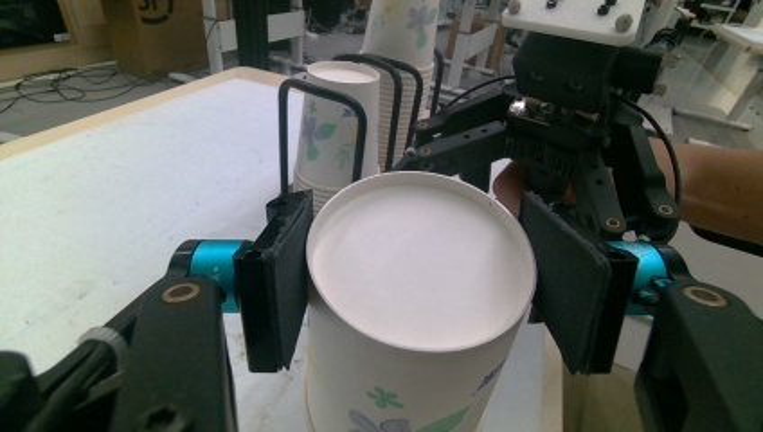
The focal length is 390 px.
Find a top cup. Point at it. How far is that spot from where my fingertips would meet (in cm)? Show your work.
Where the fingertips would meet: at (414, 241), depth ≈ 11.4 cm
Top cup: at (402, 31), depth ≈ 32.8 cm
Ahead = object depth - fingertip depth = 32.8 - 11.4 = 21.4 cm
Right of the fingertips ≈ 0.8 cm
Down from the fingertips ≈ -16.3 cm
Straight-line distance = sqrt(ahead^2 + right^2 + down^2) = sqrt(21.4^2 + 0.8^2 + (-16.3)^2) = 26.9 cm
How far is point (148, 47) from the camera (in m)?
2.165
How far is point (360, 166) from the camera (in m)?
0.277
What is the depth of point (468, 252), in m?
0.094
